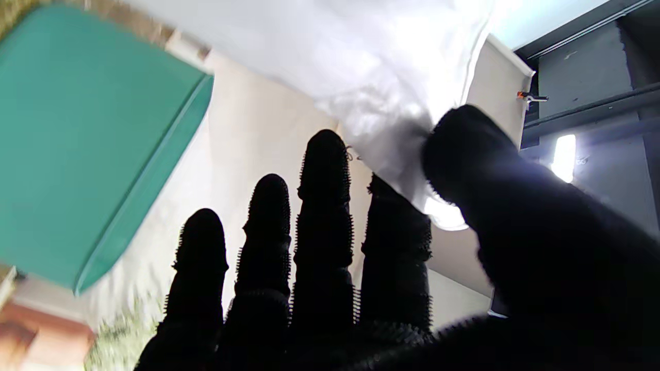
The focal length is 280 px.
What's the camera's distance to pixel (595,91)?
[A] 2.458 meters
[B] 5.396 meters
[A]
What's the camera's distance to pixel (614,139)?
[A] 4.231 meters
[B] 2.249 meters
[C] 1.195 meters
[B]
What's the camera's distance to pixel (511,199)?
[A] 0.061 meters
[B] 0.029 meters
[A]
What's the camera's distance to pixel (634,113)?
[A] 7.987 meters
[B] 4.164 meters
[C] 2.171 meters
[C]
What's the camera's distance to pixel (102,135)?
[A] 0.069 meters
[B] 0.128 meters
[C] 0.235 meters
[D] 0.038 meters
[C]
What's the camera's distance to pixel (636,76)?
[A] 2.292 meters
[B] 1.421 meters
[A]
